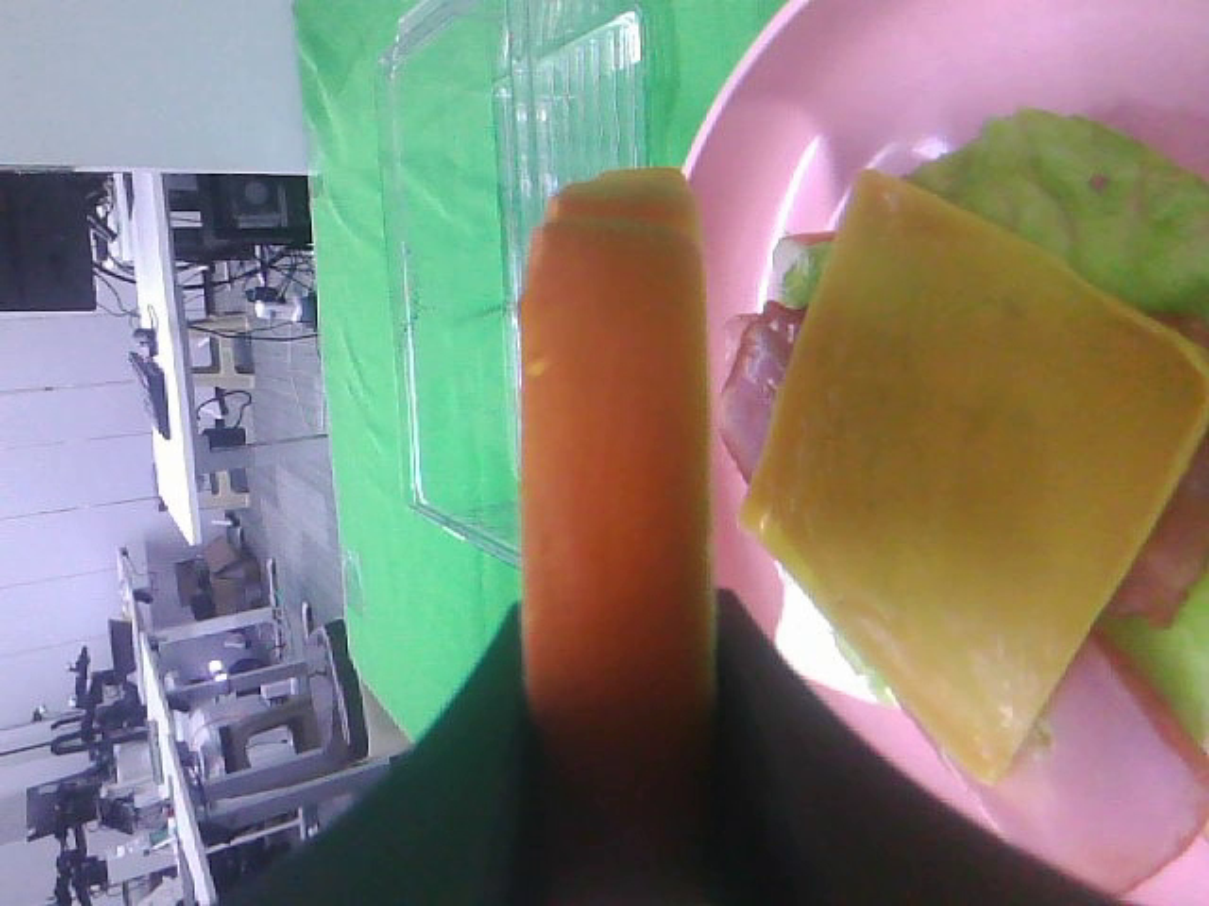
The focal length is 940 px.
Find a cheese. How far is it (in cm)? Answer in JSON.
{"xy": [985, 435], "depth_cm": 16.7}
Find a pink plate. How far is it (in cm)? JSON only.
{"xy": [851, 85], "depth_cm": 21.7}
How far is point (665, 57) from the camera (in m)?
0.301
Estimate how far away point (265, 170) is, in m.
0.710
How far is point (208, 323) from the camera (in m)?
3.806
